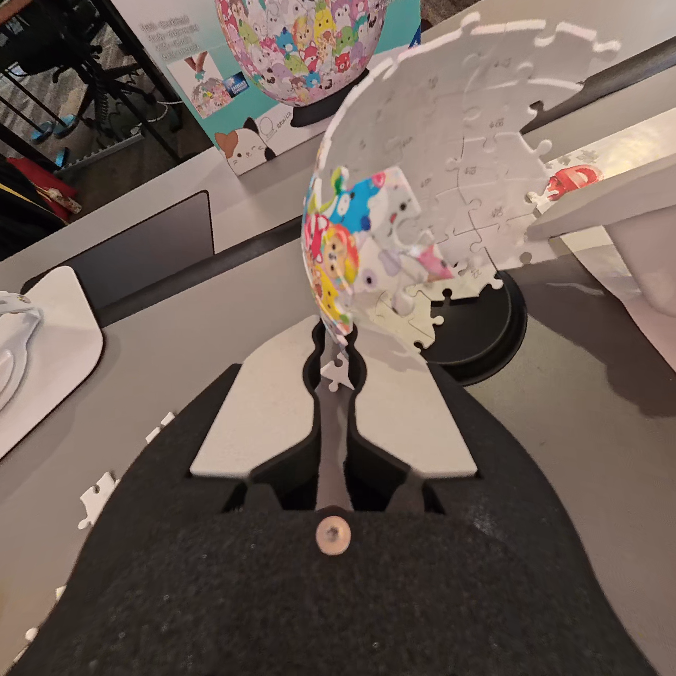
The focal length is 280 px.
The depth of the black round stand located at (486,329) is 6.0 inches.
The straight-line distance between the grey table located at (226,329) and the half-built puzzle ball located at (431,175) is 6.7 inches.
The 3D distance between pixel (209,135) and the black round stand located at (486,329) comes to 10.7 inches.
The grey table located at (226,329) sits 8.6 inches from the camera.
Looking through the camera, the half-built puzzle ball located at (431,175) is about 5.5 inches away.
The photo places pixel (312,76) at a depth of 9.0 inches.
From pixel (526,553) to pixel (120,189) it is 93.2 inches.
